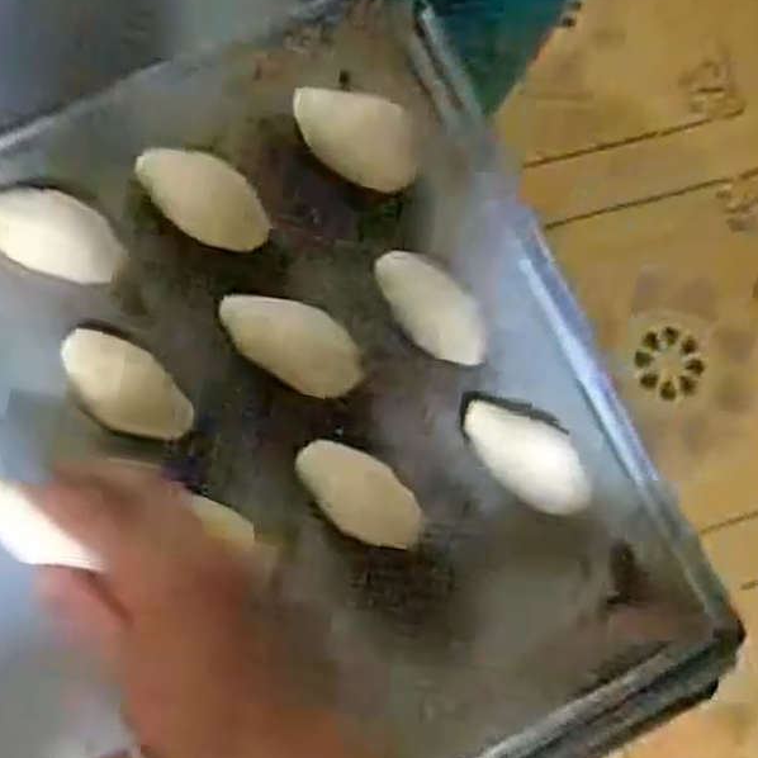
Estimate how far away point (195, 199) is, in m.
0.554
